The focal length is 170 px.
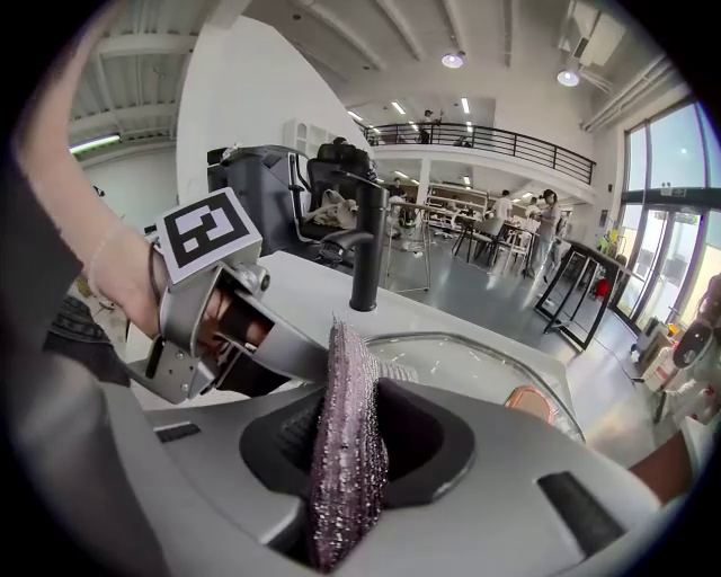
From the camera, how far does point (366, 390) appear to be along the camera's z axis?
8.4 cm

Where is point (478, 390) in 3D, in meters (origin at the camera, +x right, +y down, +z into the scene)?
(0.128, 0.110, 0.152)

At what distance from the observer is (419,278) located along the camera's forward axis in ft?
5.246

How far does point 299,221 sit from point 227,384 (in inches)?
52.39

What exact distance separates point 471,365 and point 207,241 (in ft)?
0.909

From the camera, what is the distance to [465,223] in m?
2.472

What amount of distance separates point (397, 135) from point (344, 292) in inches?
270.70

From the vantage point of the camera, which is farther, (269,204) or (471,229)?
(471,229)

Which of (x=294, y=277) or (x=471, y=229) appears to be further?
(x=471, y=229)

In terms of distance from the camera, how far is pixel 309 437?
6.7cm

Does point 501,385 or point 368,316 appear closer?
point 501,385

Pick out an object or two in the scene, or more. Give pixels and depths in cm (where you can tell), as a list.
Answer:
- lid [472, 367]: 17.6 cm
- purple scrubbing cloth [343, 451]

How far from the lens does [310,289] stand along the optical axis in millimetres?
308

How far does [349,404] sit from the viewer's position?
0.074 m

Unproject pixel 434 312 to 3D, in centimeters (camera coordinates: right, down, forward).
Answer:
(11.5, 3.4, 26.2)

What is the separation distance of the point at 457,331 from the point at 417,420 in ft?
0.635

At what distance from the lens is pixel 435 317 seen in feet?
0.833

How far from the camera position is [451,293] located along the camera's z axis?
4.579 feet
